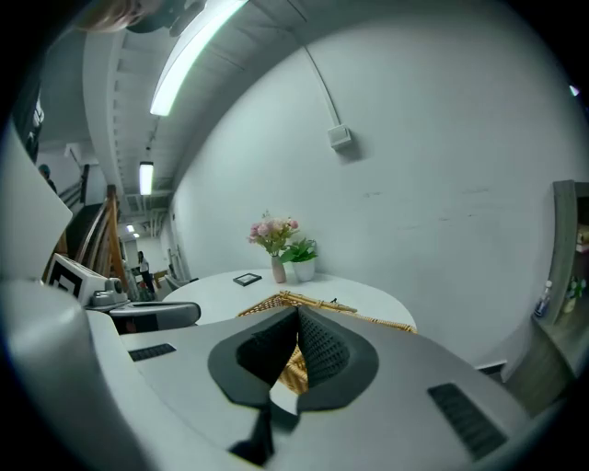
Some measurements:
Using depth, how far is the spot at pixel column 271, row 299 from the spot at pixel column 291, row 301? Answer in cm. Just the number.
5.2
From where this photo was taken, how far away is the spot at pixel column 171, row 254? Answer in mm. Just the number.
3336
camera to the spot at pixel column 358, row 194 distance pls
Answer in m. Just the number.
0.545
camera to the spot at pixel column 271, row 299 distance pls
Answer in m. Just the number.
0.337
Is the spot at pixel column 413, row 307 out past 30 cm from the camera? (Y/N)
Y
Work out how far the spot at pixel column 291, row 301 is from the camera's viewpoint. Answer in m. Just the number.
0.322
